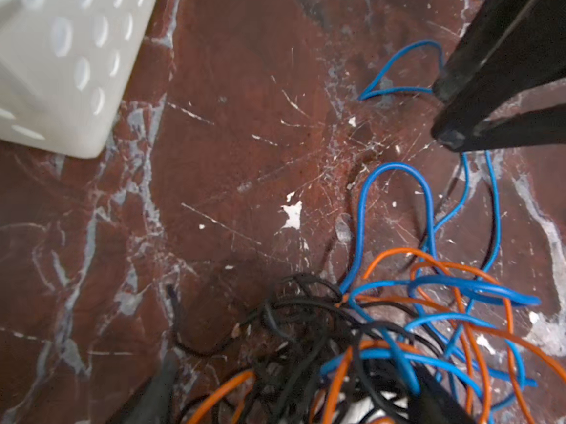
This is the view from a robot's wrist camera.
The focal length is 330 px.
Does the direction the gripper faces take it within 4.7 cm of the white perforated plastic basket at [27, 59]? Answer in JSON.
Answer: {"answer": false}
